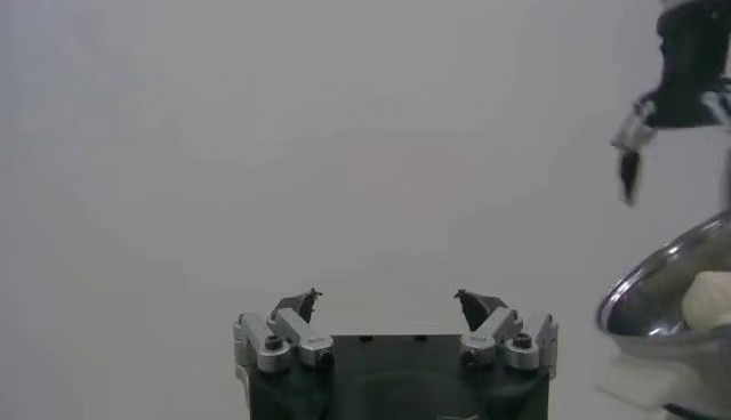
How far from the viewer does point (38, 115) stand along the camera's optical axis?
0.588 metres

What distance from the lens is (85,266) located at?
0.574m

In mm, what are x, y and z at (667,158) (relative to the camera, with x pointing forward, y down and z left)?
(656, -94, -530)

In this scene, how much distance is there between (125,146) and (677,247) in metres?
0.794

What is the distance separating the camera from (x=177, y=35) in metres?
0.634

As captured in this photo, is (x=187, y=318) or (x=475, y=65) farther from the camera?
(x=475, y=65)

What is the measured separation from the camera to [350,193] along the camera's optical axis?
2.022 feet

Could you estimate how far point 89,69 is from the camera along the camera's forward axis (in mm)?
616

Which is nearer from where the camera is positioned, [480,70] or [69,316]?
[69,316]

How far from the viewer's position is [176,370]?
1.834 feet

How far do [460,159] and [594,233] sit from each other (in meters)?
0.255

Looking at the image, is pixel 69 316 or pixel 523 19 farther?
pixel 523 19

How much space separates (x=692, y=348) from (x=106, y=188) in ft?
2.421

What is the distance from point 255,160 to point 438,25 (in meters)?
0.409

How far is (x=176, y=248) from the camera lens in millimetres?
586

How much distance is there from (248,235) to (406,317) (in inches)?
11.02

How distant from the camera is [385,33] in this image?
671mm

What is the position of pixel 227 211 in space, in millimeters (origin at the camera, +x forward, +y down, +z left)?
(598, 0, 222)

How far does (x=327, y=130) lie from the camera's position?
0.632 meters

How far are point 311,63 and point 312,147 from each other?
0.500 feet

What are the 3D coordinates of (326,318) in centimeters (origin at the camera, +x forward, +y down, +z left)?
(58.3, 16.7, 6.4)
